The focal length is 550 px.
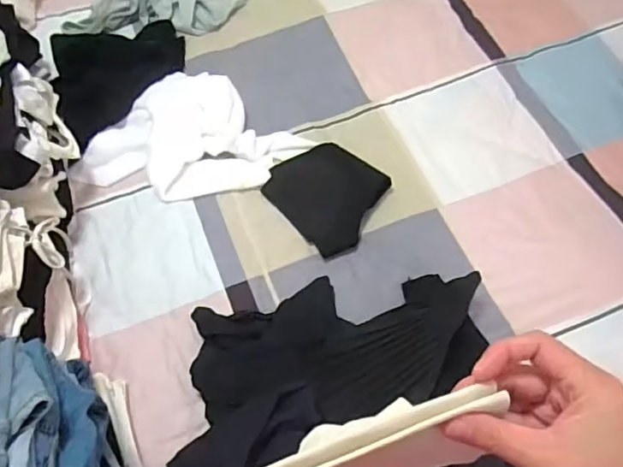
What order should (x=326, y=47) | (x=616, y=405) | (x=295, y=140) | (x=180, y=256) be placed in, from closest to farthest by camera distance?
(x=616, y=405)
(x=180, y=256)
(x=295, y=140)
(x=326, y=47)

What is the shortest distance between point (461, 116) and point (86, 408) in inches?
38.62

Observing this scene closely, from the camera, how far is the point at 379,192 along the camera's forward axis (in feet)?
3.728

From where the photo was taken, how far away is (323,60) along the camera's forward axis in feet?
4.372

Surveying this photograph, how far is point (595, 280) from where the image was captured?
1.059m

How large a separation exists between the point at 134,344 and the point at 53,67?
0.731 m

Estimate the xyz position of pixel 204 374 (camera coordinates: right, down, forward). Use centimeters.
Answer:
(-19.0, 25.0, 97.6)

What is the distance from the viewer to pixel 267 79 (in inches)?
52.39

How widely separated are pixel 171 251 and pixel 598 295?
84.2 centimetres

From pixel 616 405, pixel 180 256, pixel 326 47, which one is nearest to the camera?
pixel 616 405

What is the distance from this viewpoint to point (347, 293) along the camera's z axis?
1055mm

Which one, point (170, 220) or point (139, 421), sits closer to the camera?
point (139, 421)

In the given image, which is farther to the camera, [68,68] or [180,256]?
[68,68]

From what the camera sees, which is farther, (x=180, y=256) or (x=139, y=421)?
(x=180, y=256)

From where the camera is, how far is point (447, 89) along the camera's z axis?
1292 millimetres

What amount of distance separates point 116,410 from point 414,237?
0.647m

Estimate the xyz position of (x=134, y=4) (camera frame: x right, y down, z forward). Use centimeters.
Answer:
(-45.5, -59.0, 141.3)

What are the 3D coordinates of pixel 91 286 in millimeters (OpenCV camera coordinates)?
(-434, 105, 1081)

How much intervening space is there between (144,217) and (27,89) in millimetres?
323

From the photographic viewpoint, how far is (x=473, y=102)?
4.211 ft

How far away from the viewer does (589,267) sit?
1.071 meters

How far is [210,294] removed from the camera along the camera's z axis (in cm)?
106.5

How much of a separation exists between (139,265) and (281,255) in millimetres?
286
